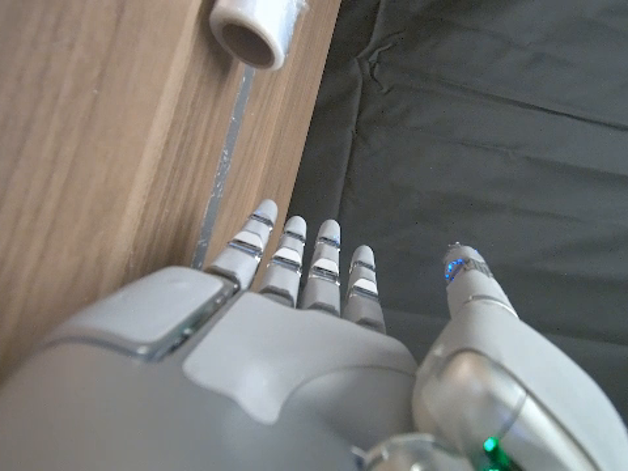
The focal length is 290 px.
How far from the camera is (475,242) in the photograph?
48.1 centimetres

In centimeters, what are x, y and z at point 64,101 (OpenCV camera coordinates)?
(-8.9, -4.5, 12.1)

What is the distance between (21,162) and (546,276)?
2.068 feet

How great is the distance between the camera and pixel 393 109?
0.51 meters

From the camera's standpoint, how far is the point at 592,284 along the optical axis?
1.512 feet

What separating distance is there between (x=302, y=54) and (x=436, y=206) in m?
0.30

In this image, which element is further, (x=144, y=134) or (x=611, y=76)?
(x=611, y=76)

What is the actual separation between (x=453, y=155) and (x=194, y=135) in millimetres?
440

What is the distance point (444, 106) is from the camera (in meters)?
0.50

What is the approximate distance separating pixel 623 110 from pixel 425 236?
42.6 centimetres

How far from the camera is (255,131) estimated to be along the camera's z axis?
0.29m

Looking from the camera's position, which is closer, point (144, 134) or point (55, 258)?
point (55, 258)

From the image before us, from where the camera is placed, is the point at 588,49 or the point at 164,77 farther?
the point at 588,49

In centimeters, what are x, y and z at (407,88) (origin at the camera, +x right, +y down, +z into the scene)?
(16.8, -24.0, 50.5)

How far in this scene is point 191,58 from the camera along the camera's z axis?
0.596ft

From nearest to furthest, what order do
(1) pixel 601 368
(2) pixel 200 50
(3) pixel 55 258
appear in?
(3) pixel 55 258 < (2) pixel 200 50 < (1) pixel 601 368

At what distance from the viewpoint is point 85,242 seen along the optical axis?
0.464 feet

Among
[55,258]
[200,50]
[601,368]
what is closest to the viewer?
[55,258]

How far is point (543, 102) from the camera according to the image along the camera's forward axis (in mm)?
483

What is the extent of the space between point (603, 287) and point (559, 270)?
3.50 inches

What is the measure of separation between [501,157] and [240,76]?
0.46m

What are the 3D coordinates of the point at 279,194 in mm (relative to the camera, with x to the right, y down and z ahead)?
(-47, -54, 429)

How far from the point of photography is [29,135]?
0.367 ft
